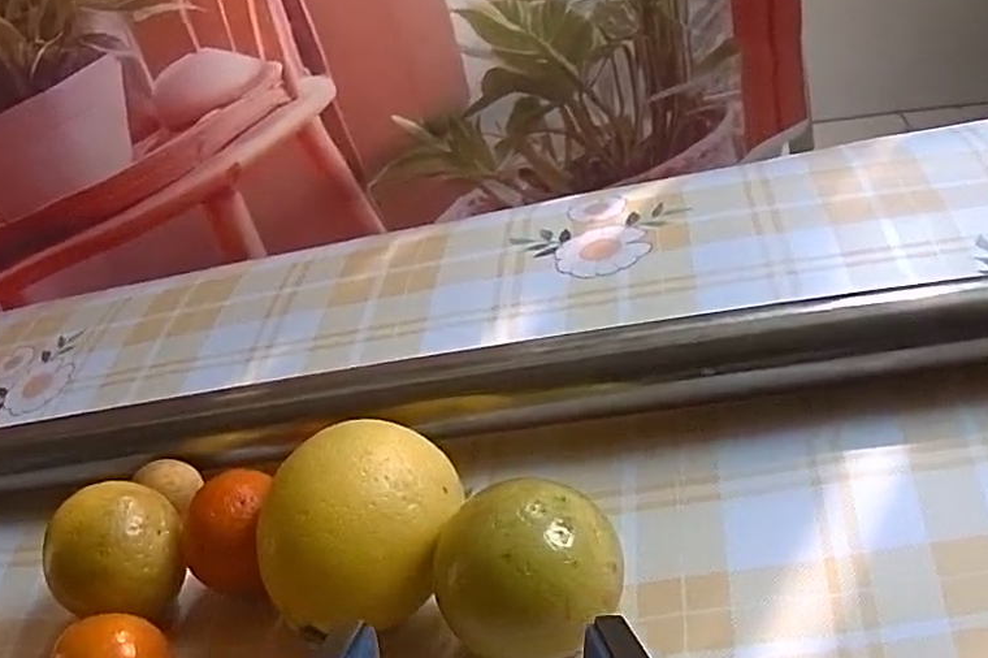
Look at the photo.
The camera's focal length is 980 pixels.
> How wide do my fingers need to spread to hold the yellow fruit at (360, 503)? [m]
about 0.047 m
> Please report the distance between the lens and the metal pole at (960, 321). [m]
about 0.265 m
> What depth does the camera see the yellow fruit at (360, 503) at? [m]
about 0.245 m
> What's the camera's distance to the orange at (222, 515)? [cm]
about 27.7 cm
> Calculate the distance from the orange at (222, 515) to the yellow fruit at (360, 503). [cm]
about 5.5 cm
